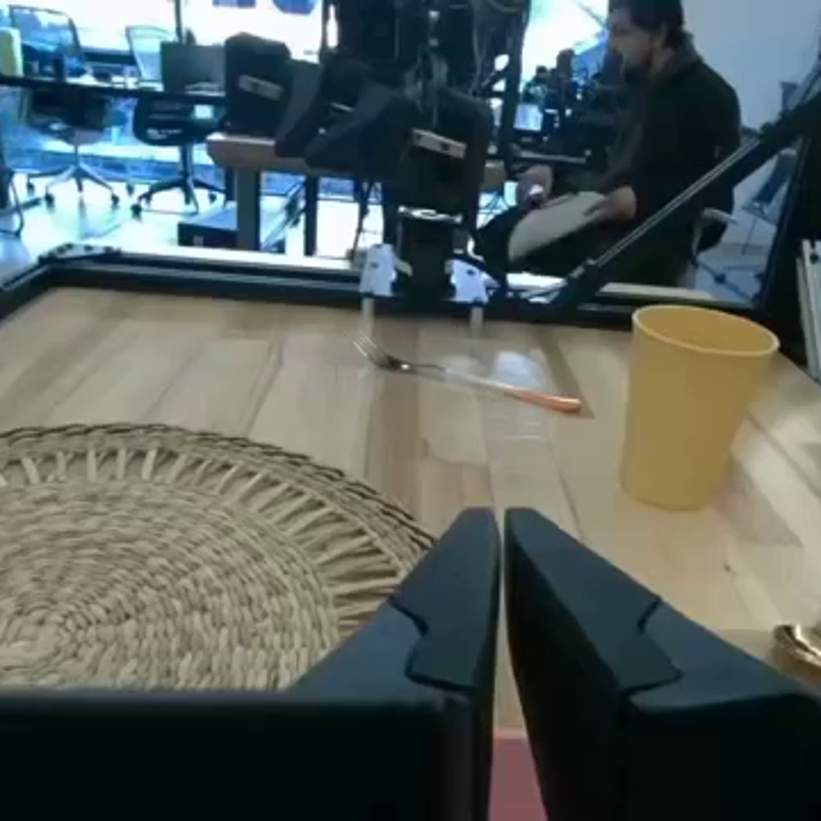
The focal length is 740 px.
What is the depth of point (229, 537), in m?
0.371
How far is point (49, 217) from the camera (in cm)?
392.7
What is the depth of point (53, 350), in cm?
58.2
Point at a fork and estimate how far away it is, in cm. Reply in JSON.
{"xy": [559, 402], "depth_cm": 57.5}
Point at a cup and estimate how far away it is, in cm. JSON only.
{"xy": [701, 354], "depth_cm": 38.9}
